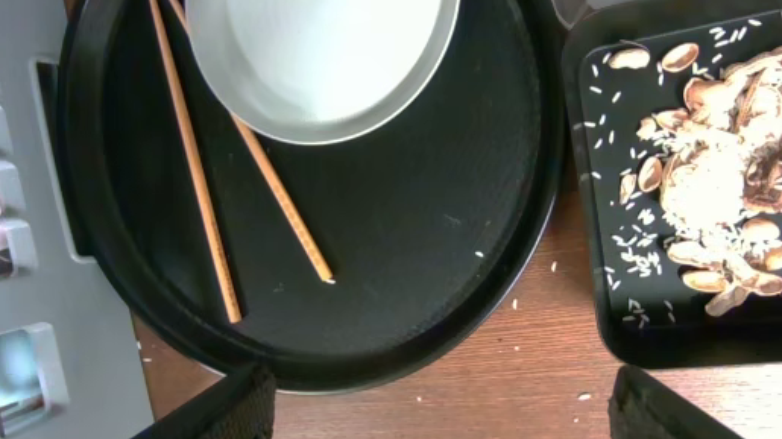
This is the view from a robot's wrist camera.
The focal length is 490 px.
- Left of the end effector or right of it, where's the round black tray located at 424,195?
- left
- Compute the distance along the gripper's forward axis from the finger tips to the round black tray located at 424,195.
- 22.0 centimetres
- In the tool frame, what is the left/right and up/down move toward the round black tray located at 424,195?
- 1.1 centimetres left, 5.2 centimetres down
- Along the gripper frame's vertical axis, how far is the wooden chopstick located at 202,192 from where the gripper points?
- 6.4 centimetres down
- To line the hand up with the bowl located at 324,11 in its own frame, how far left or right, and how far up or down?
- 7.8 centimetres left, 5.5 centimetres up
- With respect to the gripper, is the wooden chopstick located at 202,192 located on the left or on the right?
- left
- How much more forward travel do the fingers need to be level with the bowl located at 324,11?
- 27.6 centimetres
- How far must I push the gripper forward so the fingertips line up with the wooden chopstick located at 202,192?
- 25.2 centimetres
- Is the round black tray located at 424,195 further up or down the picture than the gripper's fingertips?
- up
